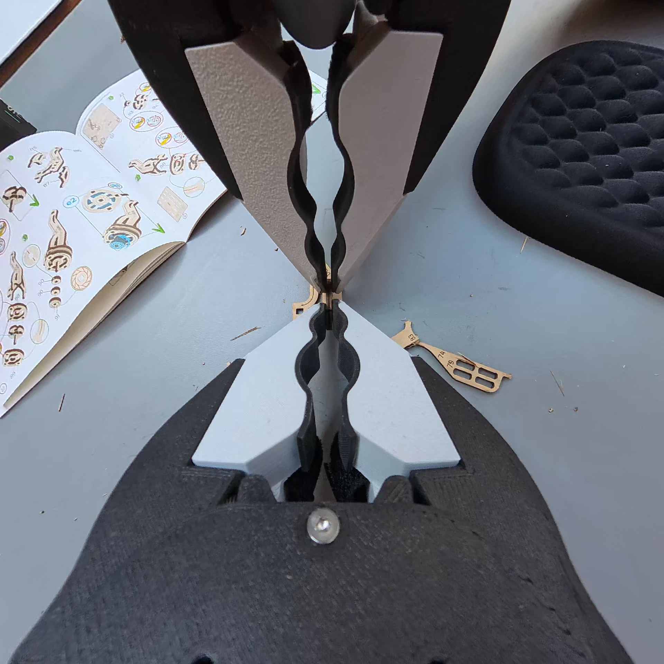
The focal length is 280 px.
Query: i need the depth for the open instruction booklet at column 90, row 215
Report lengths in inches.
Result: 6.9 inches
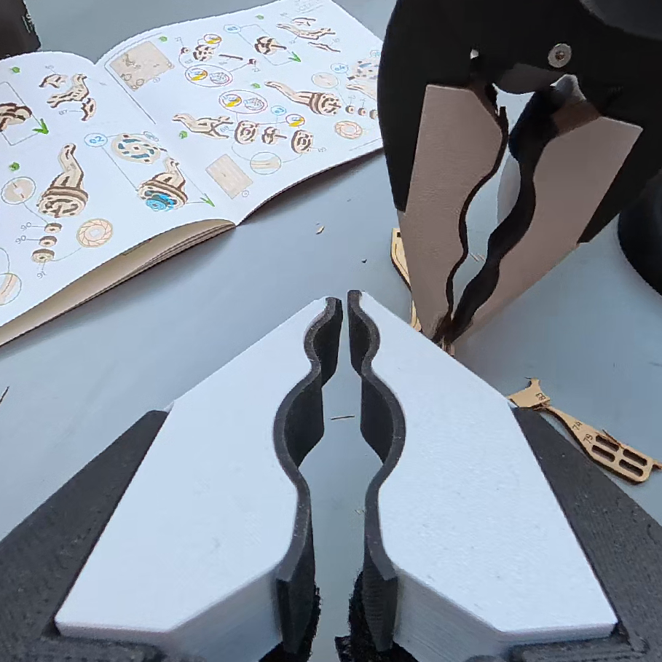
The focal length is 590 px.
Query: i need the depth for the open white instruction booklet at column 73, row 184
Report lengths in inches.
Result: 10.3 inches
